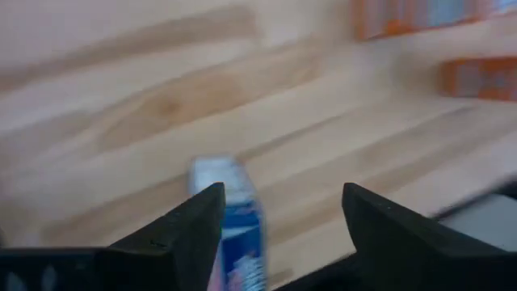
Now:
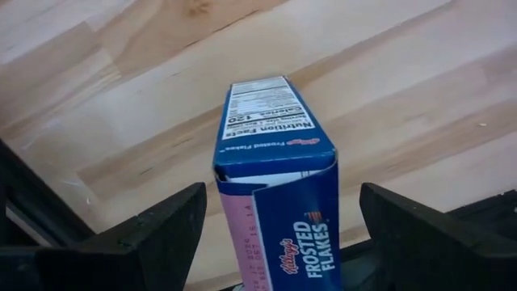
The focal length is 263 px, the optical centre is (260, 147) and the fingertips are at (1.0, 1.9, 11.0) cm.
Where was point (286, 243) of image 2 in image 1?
[234, 272]
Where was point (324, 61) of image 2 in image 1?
[260, 145]
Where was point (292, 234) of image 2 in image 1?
[237, 268]
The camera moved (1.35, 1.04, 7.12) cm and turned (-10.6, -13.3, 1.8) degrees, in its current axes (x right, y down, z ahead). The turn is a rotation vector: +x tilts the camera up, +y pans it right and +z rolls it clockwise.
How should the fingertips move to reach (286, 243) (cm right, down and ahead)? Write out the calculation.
Match in image 1: (234, 272)
Lens distortion: small, but the point shifts too little to triangulate reliably
Estimated depth ≈ 9.5 cm
Right of the camera = (x - centre x) × depth / focal length = (286 - 260) × 9.5 / 263 = 0.9 cm
Down from the camera = (y - centre y) × depth / focal length = (243 - 147) × 9.5 / 263 = 3.5 cm
Offset = (right, down, depth) - fingertips = (0.9, 3.5, 9.5) - (1.0, 1.9, 11.0) = (-0.1, 1.6, -1.5) cm
Would the fingertips close on that exact spot? yes
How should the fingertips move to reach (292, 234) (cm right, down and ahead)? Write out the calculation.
Match in image 1: (237, 268)
Lens distortion: small
Without the rotation = (237, 268) rotated by (10.6, 13.3, -1.8) degrees = (301, 213)
Shift in y = 213 - 234 = -21 px
Pixels from centre = 213 - 147 = 66 px
Depth = (focal length × move down - pixels from centre × move ahead) / shift = (263 × 1.04 - 66 × 7.12) / (-21) = (273.52 - 469.92) / (-21) = -196.4 / (-21) = 9.4 cm
Right of the camera = (x - centre x) × depth / focal length = (292 - 260) × 9.4 / 263 = 1.1 cm
Down from the camera = (y - centre y) × depth / focal length = (234 - 147) × 9.4 / 263 = 3.1 cm
Offset = (right, down, depth) - fingertips = (1.1, 3.1, 9.4) - (1.0, 1.9, 11.0) = (0.1, 1.2, -1.6) cm
Would the fingertips close on that exact spot? yes
